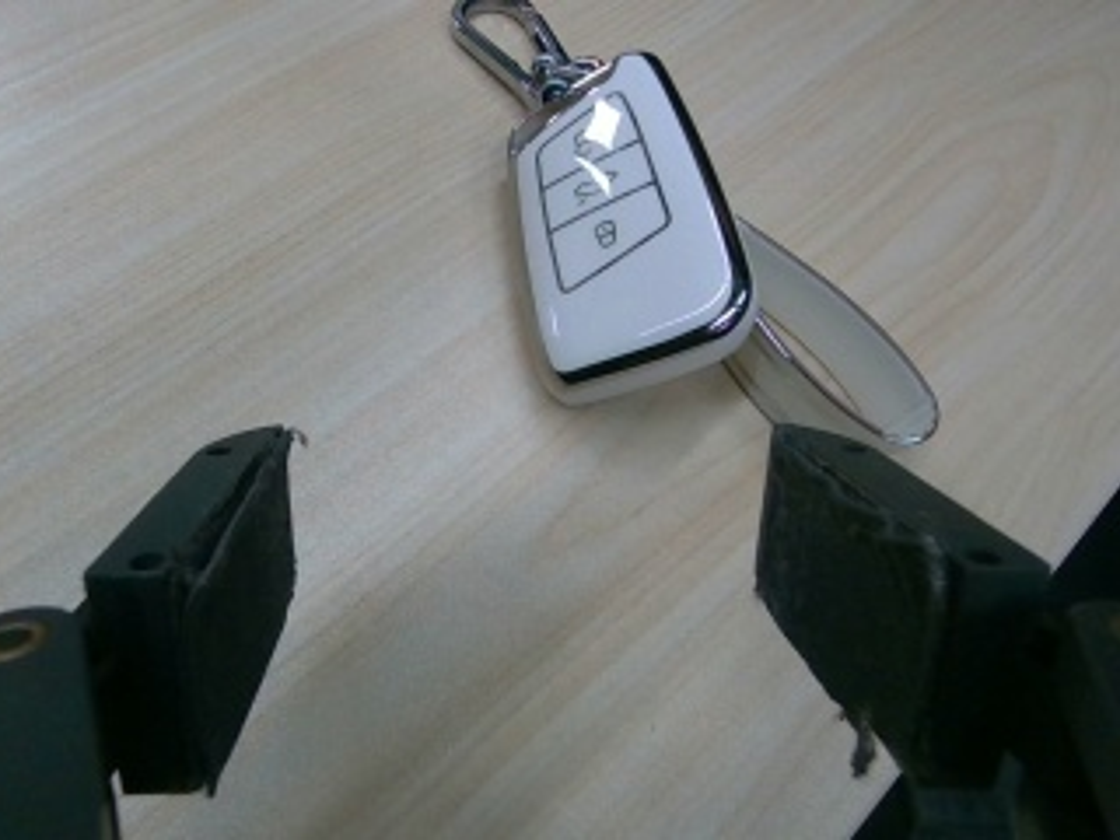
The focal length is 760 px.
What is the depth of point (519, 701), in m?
0.125
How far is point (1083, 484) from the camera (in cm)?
15.1
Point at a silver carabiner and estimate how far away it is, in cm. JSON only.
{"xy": [544, 82], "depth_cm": 17.0}
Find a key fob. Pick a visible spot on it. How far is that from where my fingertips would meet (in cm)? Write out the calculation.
Where the fingertips would meet: at (534, 470), depth ≈ 11.4 cm
Key fob: at (635, 264), depth ≈ 13.5 cm
Ahead = object depth - fingertip depth = 13.5 - 11.4 = 2.1 cm
Right of the fingertips ≈ 2.0 cm
Down from the fingertips ≈ -3.5 cm
Distance = sqrt(ahead^2 + right^2 + down^2) = sqrt(2.1^2 + 2.0^2 + (-3.5)^2) = 4.5 cm
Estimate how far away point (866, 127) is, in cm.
18.7
